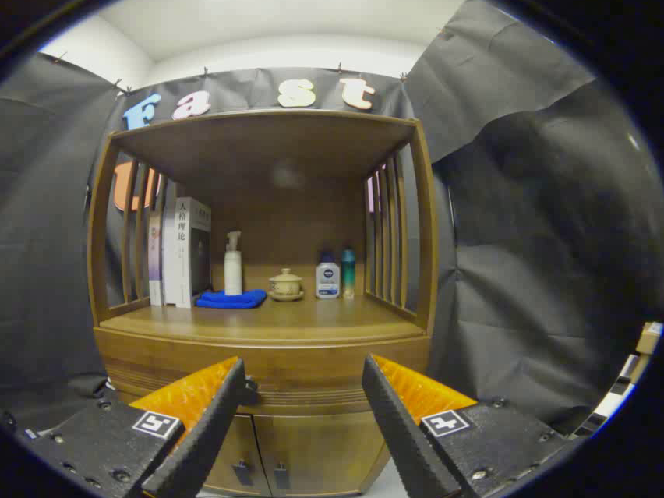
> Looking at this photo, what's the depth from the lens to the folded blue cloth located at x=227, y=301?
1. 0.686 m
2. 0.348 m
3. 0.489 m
3
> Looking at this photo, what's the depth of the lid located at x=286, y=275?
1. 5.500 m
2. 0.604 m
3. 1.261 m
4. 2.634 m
2
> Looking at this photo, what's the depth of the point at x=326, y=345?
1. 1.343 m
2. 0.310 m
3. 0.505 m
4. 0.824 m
2
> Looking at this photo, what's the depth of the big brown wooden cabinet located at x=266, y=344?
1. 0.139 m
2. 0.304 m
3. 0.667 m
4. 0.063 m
2
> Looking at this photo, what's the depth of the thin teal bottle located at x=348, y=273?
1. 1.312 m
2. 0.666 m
2
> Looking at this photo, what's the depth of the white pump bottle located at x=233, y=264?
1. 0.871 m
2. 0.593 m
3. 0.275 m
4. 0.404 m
2
